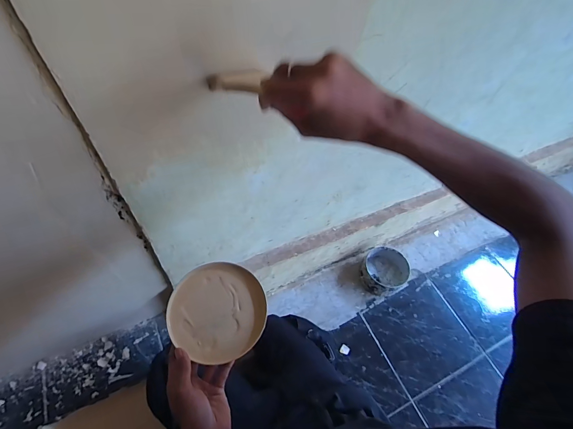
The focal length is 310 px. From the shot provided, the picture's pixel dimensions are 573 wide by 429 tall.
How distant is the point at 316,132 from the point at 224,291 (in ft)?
1.002

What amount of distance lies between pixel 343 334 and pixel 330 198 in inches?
17.50

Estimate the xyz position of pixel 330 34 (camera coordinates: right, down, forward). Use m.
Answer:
(0.059, -0.241, 0.416)

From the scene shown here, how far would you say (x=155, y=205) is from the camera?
0.546 meters

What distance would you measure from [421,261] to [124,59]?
3.579 feet

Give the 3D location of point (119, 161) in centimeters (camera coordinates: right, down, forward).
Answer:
(-24.2, -7.7, 45.1)

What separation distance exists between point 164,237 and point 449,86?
0.672m

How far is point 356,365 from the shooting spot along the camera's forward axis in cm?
92.1

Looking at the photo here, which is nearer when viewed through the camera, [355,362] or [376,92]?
[376,92]

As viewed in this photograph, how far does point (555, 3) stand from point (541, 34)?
67 millimetres

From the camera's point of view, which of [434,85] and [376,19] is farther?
[434,85]

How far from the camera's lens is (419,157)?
314mm

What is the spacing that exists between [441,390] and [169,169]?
0.950 m

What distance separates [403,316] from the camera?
101.9 centimetres

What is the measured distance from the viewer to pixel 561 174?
139.7 cm

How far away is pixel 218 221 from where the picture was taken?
26.50 inches

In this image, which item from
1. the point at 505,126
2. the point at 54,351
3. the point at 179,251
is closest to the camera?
the point at 179,251

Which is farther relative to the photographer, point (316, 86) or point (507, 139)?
point (507, 139)

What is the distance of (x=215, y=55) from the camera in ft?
1.226

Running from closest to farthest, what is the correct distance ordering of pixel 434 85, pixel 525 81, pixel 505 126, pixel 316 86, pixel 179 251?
pixel 316 86 < pixel 434 85 < pixel 179 251 < pixel 525 81 < pixel 505 126

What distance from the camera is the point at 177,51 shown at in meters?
0.358

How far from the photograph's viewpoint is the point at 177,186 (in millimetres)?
540

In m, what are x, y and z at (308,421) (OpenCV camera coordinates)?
(0.038, 0.369, 0.554)
